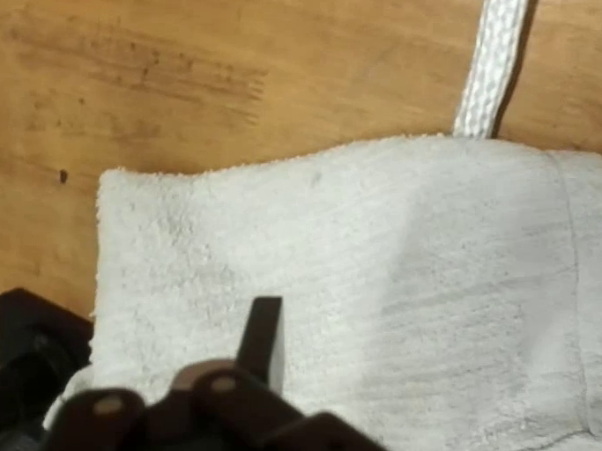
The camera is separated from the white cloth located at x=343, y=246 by 22.9 centimetres.
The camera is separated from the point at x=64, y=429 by 9.9 centimetres.
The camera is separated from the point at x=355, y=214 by 22.4 centimetres.
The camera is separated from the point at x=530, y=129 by 20.9 centimetres.
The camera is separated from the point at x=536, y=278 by 20.5 centimetres.
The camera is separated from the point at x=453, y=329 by 21.7 centimetres.
